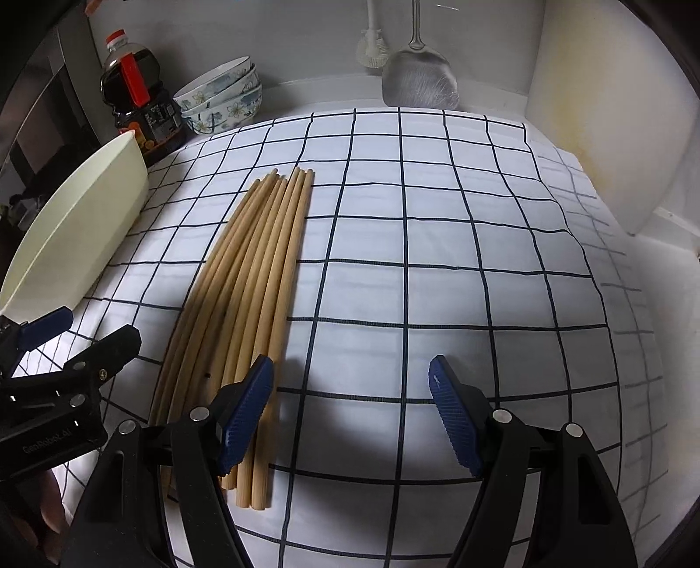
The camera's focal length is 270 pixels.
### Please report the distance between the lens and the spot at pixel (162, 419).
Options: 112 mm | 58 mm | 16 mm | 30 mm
112 mm

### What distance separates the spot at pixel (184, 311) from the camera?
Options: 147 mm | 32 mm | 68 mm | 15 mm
147 mm

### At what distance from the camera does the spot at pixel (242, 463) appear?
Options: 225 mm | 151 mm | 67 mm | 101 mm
101 mm

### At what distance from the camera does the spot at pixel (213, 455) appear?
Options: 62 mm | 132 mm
62 mm

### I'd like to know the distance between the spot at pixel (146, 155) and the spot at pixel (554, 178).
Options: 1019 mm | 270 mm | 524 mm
524 mm

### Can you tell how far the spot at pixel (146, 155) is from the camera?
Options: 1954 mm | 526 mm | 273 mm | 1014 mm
273 mm

